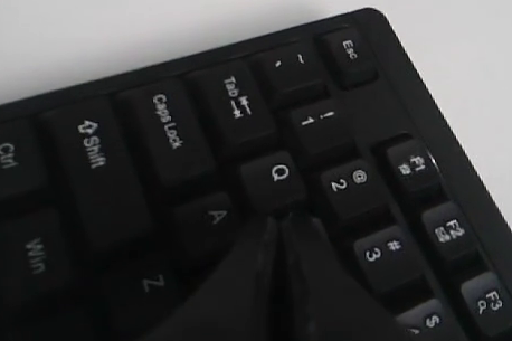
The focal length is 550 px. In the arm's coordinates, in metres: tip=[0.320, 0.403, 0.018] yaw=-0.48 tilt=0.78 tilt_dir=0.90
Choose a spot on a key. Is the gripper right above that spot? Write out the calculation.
Key: at (217, 215)
Going straight down, the gripper lands at: (253, 299)
Error right in the picture: about -0.013 m
Error up in the picture: about 0.017 m
Picture right, in the arm's axes = (cos(yaw), sin(yaw)) = (cos(-0.48), sin(-0.48)) = (0.887, -0.462)
Picture up, in the arm's axes = (-sin(yaw), cos(yaw)) = (0.462, 0.887)
Move = error right * picture right + error up * picture up = -0.013 * (0.887, -0.462) + 0.017 * (0.462, 0.887) = (-0.004, 0.021) m
Goal = tip + move = (0.320, 0.403) + (-0.004, 0.021) = (0.316, 0.424) m
Distance to move = sqrt((-0.004)^2 + 0.021^2) = 0.021 m
Lined up (within 0.02 m)? 0.021 >= 0.02, so no
